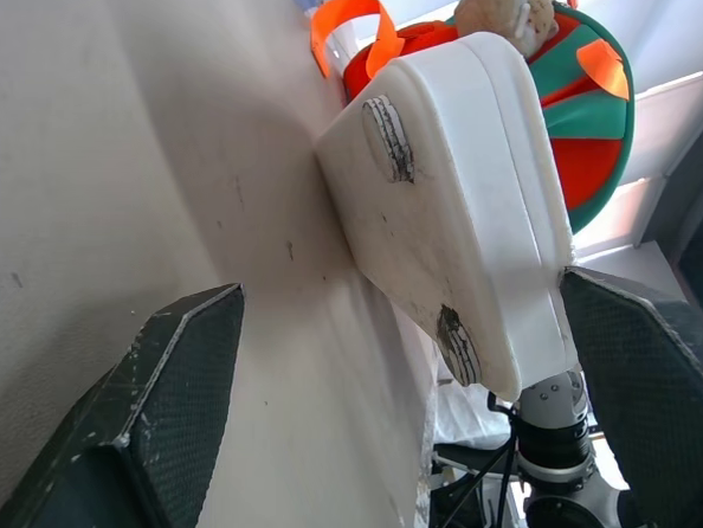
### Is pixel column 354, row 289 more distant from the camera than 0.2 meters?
yes

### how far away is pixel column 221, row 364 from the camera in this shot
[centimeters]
Around 8.6 centimeters.

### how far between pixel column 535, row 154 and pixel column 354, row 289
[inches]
Estimated: 5.7 inches.

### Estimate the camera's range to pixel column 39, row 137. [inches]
Around 3.3 inches.

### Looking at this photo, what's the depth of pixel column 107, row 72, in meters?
I'd estimate 0.107 meters.

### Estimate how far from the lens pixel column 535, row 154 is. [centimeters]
Close to 11.0 centimeters.

